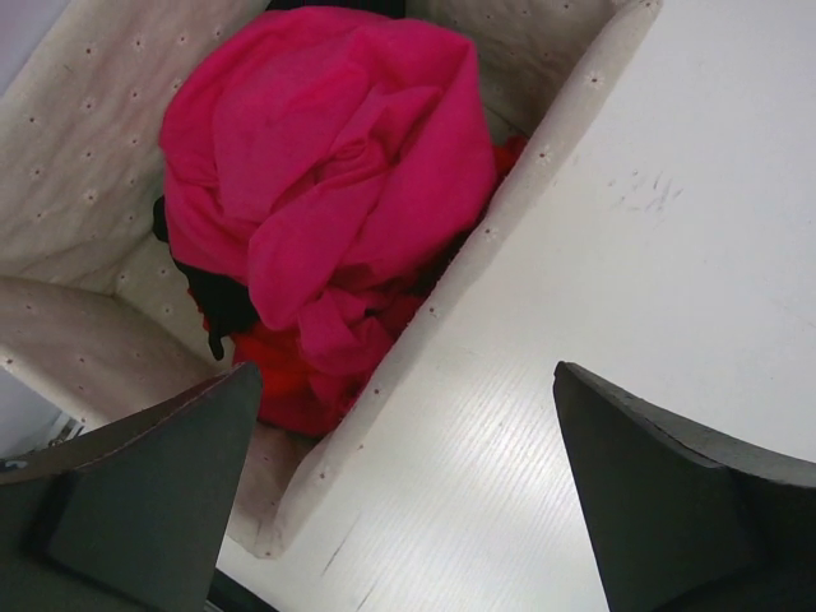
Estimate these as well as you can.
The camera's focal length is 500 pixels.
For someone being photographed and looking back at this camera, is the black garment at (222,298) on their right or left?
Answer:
right
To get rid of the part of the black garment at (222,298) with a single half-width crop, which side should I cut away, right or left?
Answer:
left
